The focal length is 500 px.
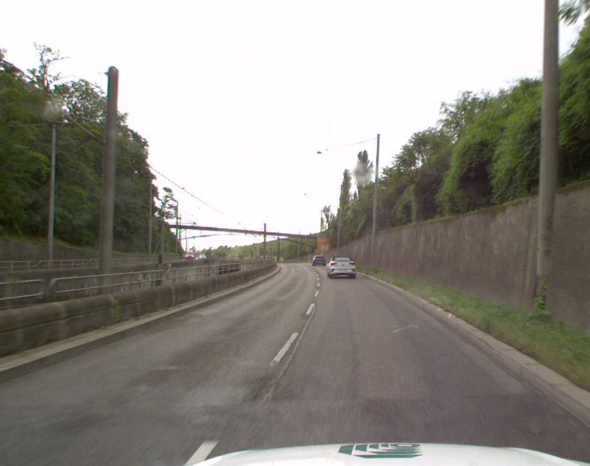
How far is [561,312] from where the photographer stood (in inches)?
311

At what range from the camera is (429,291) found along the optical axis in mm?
16086

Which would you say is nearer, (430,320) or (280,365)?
(280,365)

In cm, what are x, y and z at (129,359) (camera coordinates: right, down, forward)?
(-238, 188, 786)

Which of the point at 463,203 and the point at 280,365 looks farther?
the point at 463,203

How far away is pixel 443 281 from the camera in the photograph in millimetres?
18005

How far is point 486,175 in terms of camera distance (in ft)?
57.4

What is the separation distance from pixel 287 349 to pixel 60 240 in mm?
45941

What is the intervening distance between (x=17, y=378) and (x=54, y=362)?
2.97 feet

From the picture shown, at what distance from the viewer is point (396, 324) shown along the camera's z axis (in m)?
10.5

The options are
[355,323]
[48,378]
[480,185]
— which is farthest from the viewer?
[480,185]

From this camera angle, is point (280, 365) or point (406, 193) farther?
point (406, 193)

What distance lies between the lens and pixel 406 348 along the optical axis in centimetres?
779

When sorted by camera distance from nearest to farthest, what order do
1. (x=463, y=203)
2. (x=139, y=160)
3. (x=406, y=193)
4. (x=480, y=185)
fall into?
(x=480, y=185), (x=463, y=203), (x=406, y=193), (x=139, y=160)

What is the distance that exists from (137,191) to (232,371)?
69.6 m

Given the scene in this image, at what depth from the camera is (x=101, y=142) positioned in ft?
39.4

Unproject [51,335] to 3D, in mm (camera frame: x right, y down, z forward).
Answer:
(-3865, 1674, 8812)

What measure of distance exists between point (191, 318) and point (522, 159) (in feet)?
30.7

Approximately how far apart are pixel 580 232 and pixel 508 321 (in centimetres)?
188

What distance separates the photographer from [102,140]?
12.2 meters

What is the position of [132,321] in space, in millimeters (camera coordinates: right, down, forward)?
(-3324, 1885, 11216)

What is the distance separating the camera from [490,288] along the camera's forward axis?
40.4 ft

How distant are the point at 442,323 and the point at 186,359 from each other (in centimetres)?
552
